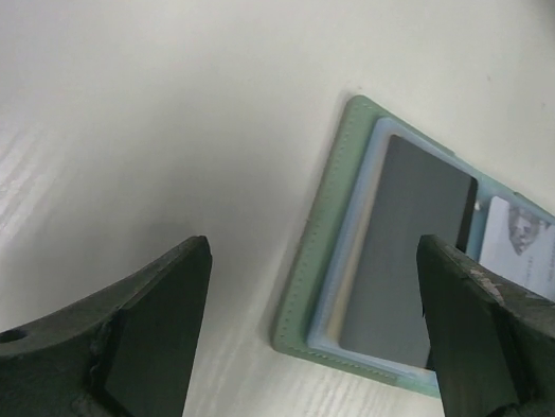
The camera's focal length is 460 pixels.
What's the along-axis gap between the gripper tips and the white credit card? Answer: Still 3.6 centimetres.
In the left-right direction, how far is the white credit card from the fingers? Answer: For the white credit card: 9.9 centimetres to the right.
